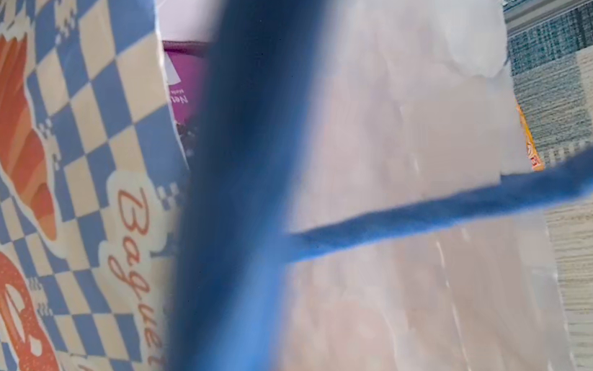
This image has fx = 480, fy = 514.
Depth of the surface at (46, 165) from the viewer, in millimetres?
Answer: Estimated at 123 millimeters.
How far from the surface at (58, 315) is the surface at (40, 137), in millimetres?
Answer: Around 54 millimeters, point to point.
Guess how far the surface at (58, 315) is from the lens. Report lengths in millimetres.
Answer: Roughly 138 millimeters.
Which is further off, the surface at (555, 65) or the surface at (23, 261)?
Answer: Farther: the surface at (555, 65)
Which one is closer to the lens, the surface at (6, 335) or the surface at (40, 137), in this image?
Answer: Should be the surface at (40, 137).
